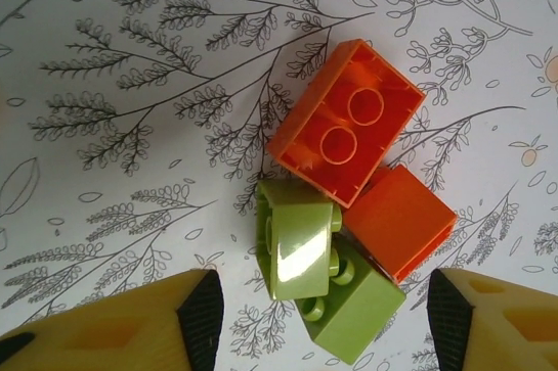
Q: On which side, left or right, of the fingers is the orange sloped plastic brick at (356, 105)?
A: For the orange sloped plastic brick at (356, 105), it's right.
Q: For alignment with the orange sloped plastic brick at (356, 105), how much vertical motion in the tool frame does the gripper need? Roughly is fine.
A: Target offset 23 millimetres up.
Q: How far forward, along the gripper's axis, is the orange sloped plastic brick at (356, 105) from the tips of the jaws? Roughly is fine.
A: 60 millimetres more.
